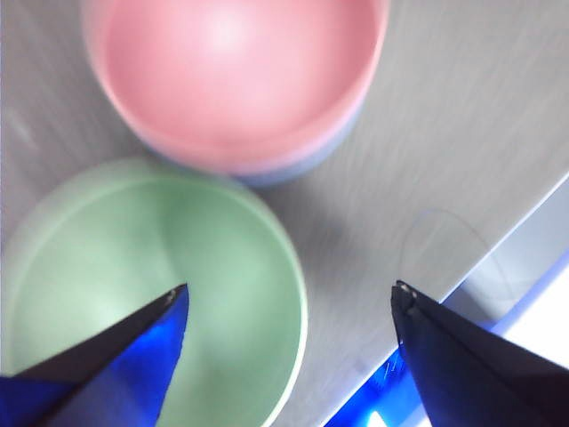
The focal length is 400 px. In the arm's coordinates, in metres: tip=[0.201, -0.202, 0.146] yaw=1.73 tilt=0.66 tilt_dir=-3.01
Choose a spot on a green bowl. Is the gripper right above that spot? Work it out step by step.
Green bowl: at (135, 229)
Spot straight below the gripper: (289, 311)
Offset right in the image: about -0.090 m
Offset up in the image: about 0.050 m
Image right, in the arm's axes = (cos(yaw), sin(yaw)) = (cos(1.73), sin(1.73)) = (-0.159, 0.987)
Image up, in the arm's axes = (-sin(yaw), cos(yaw)) = (-0.987, -0.159)
Move = offset right * image right + offset up * image up = -0.090 * (-0.159, 0.987) + 0.050 * (-0.987, -0.159) = (-0.035, -0.097) m
Target = tip + move = (0.201, -0.202) + (-0.035, -0.097) = (0.166, -0.299) m
Distance to move = sqrt((-0.035)^2 + (-0.097)^2) = 0.103 m
Lined up (within 0.02 m)? 0.103 >= 0.02, so no
